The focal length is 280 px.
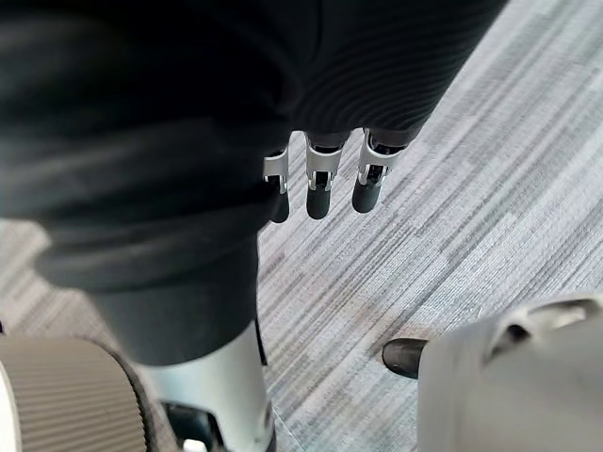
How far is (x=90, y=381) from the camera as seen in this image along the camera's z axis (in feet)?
1.83

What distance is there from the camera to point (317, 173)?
15.5 centimetres

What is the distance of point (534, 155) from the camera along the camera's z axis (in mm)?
537

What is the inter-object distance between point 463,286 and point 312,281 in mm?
281

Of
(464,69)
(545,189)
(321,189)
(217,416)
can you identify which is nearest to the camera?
(217,416)

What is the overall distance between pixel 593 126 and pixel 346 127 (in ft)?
2.33

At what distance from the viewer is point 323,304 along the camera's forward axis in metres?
0.58

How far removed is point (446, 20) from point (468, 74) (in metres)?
0.73

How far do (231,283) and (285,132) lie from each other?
3.7cm

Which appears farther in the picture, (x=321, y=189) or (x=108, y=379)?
(x=108, y=379)

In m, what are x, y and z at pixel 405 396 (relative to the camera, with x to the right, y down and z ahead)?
(0.192, 0.276, 0.496)

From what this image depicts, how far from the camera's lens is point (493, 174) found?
1.807ft

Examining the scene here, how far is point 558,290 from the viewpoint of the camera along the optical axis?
47.2 cm

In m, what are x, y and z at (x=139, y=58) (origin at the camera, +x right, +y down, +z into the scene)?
(-0.021, -0.025, 0.039)

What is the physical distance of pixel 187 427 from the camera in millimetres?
68

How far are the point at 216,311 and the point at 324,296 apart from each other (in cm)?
53.9

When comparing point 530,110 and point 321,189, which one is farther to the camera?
point 530,110

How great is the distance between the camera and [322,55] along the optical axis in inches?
2.26

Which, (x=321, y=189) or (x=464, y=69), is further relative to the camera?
(x=464, y=69)

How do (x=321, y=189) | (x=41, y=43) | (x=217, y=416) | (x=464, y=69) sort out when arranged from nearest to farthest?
(x=41, y=43)
(x=217, y=416)
(x=321, y=189)
(x=464, y=69)

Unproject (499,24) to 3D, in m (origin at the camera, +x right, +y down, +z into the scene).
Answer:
(0.460, -0.482, 0.628)

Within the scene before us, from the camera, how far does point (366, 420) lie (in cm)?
50.4

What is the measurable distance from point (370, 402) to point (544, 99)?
2.215 feet
